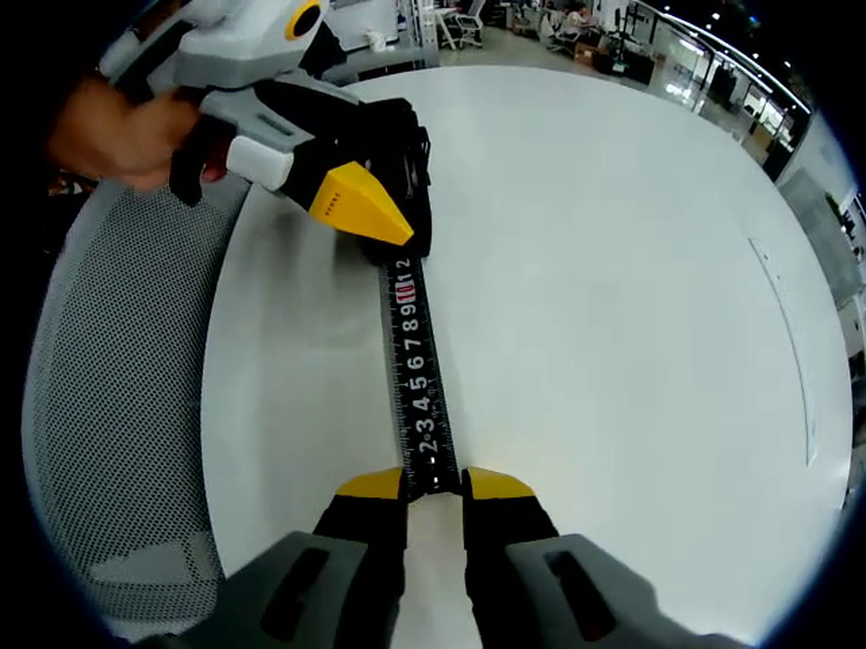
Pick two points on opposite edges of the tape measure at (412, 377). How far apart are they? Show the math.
True span ~ 2.3 cm
Opposite edges: (391, 381), (439, 373)
Span in pixels = sqrt((439 - 391)**2 + (381 - 373)**2) = 49 px
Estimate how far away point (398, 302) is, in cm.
15.4
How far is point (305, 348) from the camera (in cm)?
16.1
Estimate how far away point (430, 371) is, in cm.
13.4
